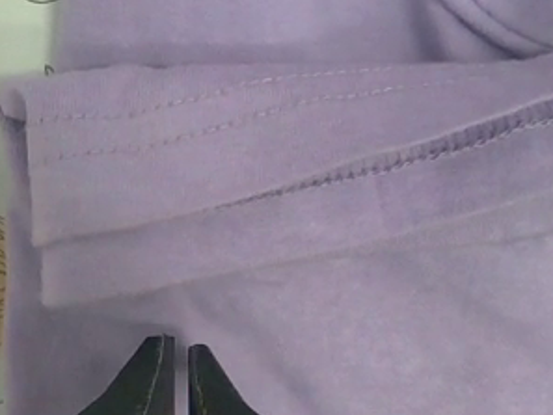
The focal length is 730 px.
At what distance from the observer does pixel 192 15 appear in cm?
14.9

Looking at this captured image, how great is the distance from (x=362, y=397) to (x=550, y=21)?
0.294 feet

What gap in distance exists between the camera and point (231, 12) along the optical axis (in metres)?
0.151

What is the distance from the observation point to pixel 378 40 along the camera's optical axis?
161mm

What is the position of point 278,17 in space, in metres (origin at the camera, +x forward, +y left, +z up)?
(0.154, 0.000, 0.039)

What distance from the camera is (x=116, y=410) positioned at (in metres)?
0.099

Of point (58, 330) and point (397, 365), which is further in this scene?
point (397, 365)

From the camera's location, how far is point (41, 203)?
142 millimetres

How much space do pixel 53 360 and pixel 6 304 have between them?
0.016m

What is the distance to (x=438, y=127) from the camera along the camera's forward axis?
0.154 metres

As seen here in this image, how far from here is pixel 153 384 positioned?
113mm

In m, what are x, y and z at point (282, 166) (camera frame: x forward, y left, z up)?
(0.154, -0.001, 0.008)

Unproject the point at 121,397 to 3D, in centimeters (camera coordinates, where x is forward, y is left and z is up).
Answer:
(10.5, 2.3, -2.8)

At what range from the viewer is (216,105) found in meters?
0.151

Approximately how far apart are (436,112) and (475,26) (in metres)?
0.020

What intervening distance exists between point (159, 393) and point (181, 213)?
43mm

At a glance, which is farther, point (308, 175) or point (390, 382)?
point (390, 382)

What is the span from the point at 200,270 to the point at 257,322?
20 millimetres

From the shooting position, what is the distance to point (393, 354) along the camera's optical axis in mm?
174

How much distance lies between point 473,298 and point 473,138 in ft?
0.132

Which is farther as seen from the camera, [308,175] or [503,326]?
[503,326]
